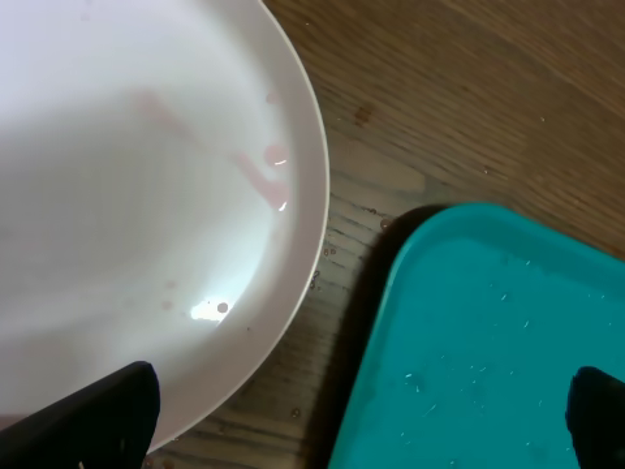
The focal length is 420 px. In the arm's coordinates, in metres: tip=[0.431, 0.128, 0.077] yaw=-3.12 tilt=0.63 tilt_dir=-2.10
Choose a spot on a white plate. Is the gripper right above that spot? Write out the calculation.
White plate: pixel (102, 196)
Where the gripper would land: (286, 330)
Error right in the picture ≈ -0.070 m
Error up in the picture ≈ 0.052 m
Picture right, in the arm's axes = (cos(yaw), sin(yaw)) = (cos(-3.12), sin(-3.12)) = (-1.000, -0.022)
Picture up, in the arm's axes = (-sin(yaw), cos(yaw)) = (0.022, -1.000)
Move = error right × picture right + error up × picture up = -0.070 × (-1.000, -0.022) + 0.052 × (0.022, -1.000) = (0.071, -0.050) m
New position = tip + move = (0.431, 0.128) + (0.071, -0.050) = (0.502, 0.078) m
Length of the move = √(0.071² + (-0.050)²) = 0.087 m
Lined up (within 0.02 m)? 0.087 ≥ 0.02, so no
